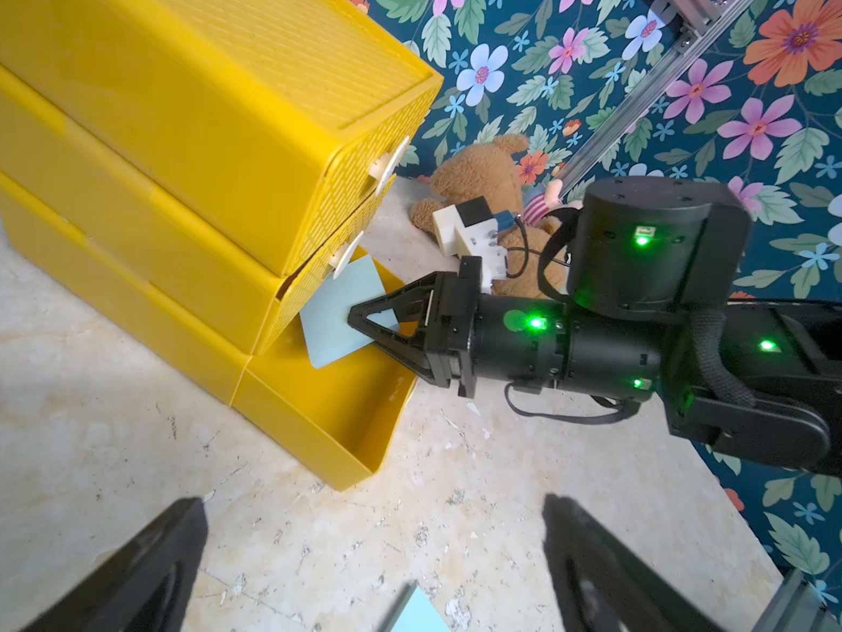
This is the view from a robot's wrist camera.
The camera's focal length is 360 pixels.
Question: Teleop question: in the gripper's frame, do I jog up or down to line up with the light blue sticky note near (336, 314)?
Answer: Down

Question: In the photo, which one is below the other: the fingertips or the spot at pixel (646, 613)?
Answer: The spot at pixel (646, 613)

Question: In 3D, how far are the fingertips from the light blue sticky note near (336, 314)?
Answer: Roughly 20 centimetres

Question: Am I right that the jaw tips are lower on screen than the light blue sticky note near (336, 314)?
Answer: Yes

